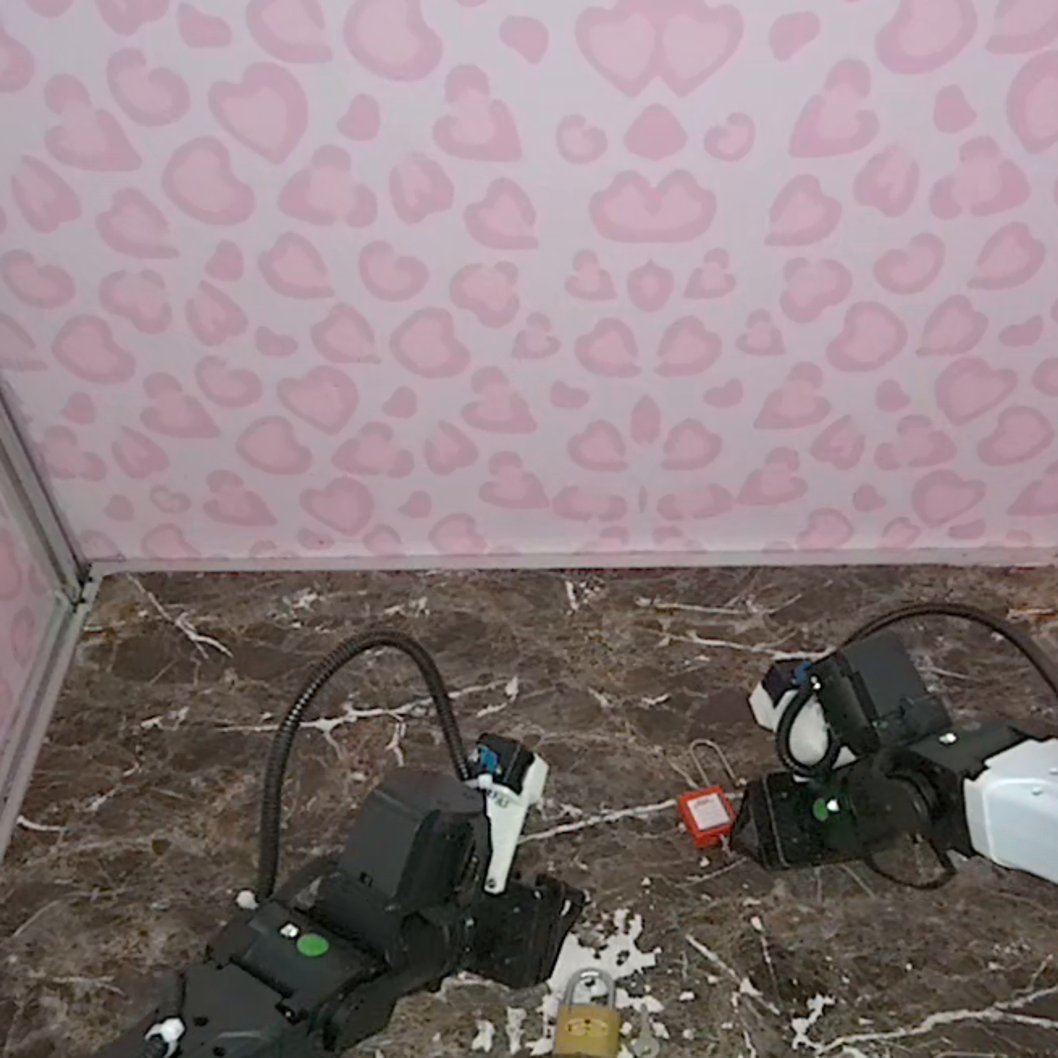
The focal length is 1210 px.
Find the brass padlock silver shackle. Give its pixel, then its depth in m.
(588, 1010), 0.933 m
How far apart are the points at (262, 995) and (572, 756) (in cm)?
53.8
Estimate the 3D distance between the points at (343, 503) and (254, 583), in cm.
12.4
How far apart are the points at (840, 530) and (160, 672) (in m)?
0.692
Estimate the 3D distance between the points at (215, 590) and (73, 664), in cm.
15.2
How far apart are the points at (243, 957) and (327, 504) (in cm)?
70.0
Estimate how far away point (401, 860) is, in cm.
62.4
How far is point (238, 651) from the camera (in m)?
1.169
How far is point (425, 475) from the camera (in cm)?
118.5
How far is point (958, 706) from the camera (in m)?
1.112
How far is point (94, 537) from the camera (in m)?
1.245
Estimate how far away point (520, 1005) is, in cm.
93.4
